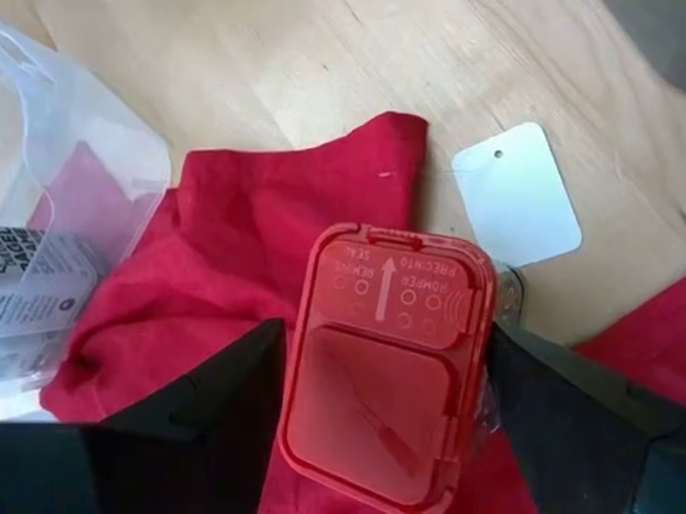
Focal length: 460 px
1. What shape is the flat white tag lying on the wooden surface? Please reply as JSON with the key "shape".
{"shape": "rounded rectangle"}
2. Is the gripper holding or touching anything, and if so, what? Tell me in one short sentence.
A container with a red plastic lid is between the gripper's dark fingers.
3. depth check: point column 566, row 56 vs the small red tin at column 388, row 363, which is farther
It would be point column 566, row 56.
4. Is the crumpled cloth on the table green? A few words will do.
No, it's red.
